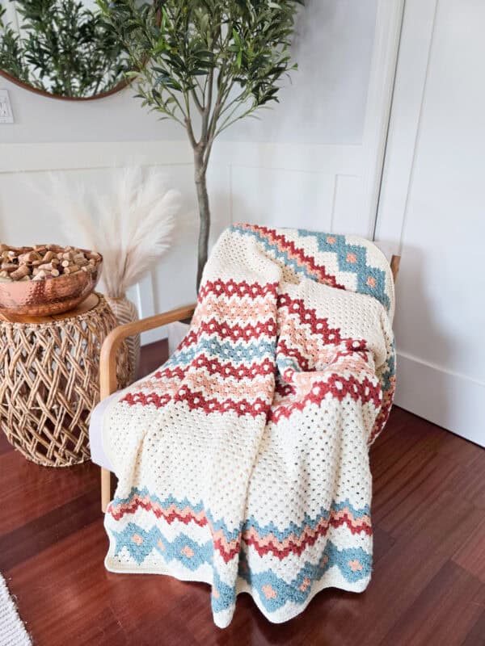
The wooden chair @ (x=138, y=328) sits 1.56 metres from the camera.
Seen from the camera, the white chair cushion @ (x=99, y=433) lies at a depth of 1.43 metres.
The depth of the white vase @ (x=132, y=341) minus the depth of the crochet blanket @ (x=262, y=425) comes out to 0.65 metres.
Looking at the spot at pixel (x=29, y=173) and the spot at pixel (x=234, y=434), the one further back is the spot at pixel (x=29, y=173).
The spot at pixel (x=442, y=261) is at a depth of 1.84 metres.
Judging by eye, the spot at pixel (x=82, y=461) is 1.82 metres from the camera.
